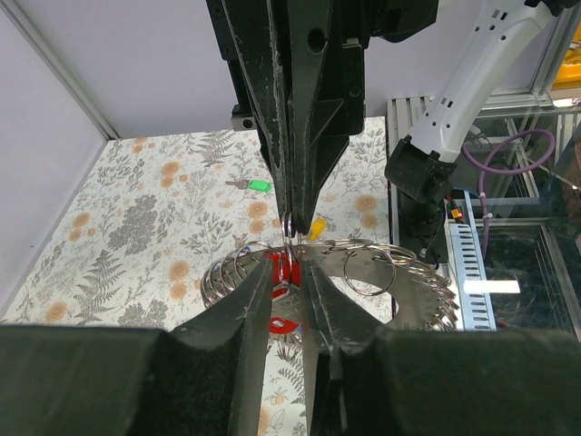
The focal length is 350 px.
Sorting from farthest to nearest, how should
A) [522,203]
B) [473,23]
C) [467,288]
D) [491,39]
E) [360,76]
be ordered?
1. [473,23]
2. [522,203]
3. [467,288]
4. [491,39]
5. [360,76]

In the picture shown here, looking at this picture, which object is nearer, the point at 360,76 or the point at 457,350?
the point at 457,350

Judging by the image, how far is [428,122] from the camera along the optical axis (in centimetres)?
46.8

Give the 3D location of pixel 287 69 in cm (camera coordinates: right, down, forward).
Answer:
(-0.2, -6.6, 15.1)

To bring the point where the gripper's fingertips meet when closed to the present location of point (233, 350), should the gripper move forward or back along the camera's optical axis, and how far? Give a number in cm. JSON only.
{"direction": "back", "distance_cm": 9.5}

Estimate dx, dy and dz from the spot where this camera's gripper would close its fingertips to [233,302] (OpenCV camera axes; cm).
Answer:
(-1.2, 0.3, -5.4)

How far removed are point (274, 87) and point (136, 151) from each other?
824 millimetres

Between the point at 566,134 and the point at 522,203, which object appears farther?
the point at 566,134

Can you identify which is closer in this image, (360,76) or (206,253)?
(360,76)

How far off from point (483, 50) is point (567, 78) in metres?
0.428

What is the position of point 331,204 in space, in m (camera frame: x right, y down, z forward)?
(0.072, -0.033, 0.648)

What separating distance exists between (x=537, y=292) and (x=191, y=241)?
564mm

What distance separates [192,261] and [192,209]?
0.409ft

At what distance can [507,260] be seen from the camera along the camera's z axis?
0.518 metres

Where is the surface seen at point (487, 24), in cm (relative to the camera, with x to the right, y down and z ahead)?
(22.4, -22.9, 40.2)

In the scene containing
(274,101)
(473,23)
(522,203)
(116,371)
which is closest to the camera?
(116,371)

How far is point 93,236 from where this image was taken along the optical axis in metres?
0.727

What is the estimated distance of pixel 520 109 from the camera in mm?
695

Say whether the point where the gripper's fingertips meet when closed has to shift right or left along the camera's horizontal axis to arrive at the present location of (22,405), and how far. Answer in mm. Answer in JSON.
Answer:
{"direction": "left", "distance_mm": 19}

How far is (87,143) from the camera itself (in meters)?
0.899

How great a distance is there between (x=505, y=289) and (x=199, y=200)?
561 mm

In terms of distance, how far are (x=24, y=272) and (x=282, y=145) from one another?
79.3 cm

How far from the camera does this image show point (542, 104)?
26.95 inches

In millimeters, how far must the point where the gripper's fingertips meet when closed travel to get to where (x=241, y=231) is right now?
511

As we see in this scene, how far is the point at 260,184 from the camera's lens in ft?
2.336

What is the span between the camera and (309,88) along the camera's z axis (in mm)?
147

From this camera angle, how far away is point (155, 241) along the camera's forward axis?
0.684 metres
